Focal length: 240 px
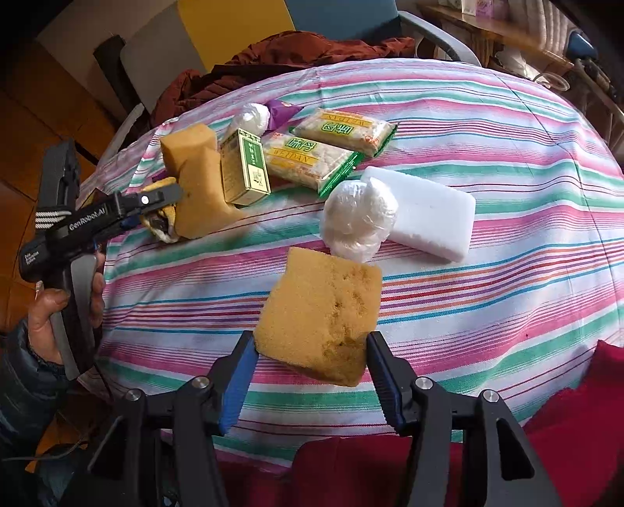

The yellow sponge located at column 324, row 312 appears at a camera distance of 11.7 cm.
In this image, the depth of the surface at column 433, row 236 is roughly 15.0 cm.
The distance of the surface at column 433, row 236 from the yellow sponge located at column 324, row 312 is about 9.6 cm.
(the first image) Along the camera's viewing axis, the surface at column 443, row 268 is 15.8 cm out.
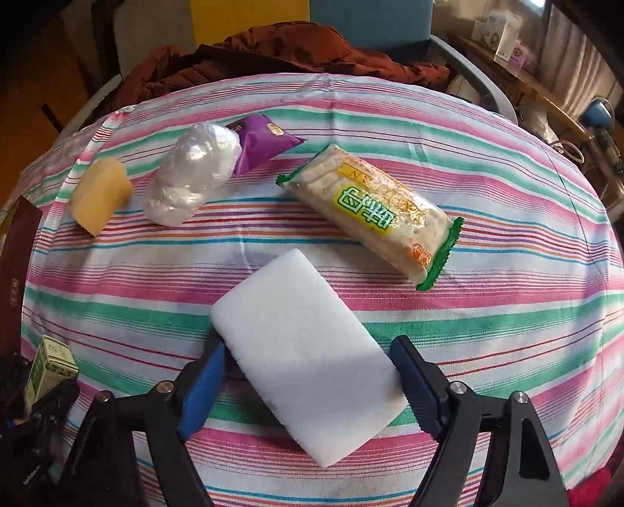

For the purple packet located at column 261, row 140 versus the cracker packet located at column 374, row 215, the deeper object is the purple packet.
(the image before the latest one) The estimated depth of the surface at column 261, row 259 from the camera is 20.0 cm.
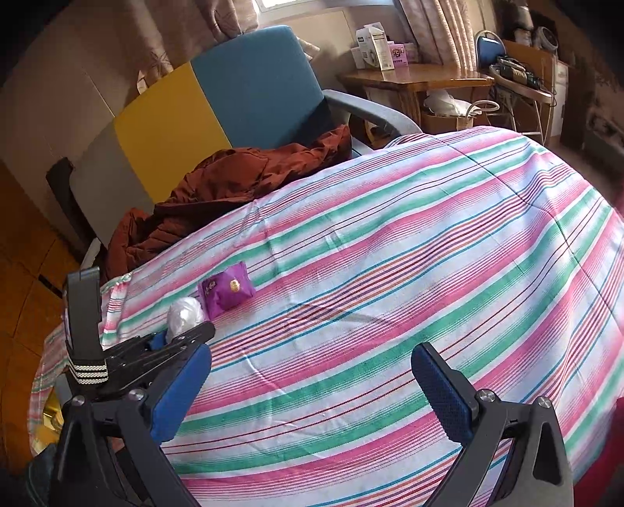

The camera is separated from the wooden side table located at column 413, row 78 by 54.3 cm.
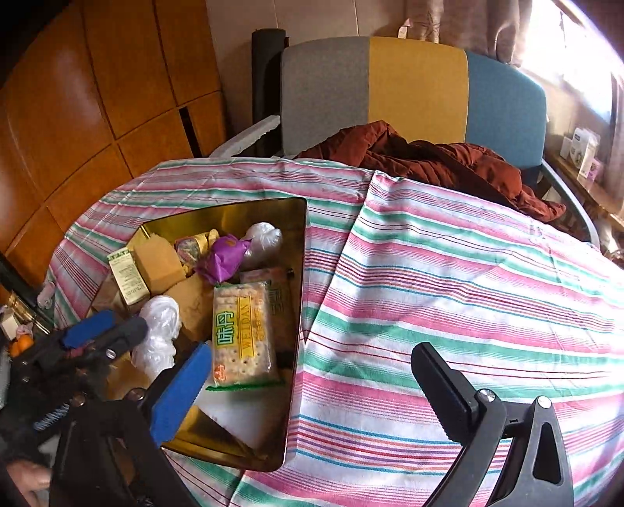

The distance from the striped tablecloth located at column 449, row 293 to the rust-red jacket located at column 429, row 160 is 36.8 cm.
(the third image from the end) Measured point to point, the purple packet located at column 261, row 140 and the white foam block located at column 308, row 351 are 13.3 cm apart.
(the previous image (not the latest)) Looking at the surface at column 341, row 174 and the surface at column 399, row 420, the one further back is the surface at column 341, row 174.
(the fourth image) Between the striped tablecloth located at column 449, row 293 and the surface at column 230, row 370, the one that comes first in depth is the surface at column 230, row 370.
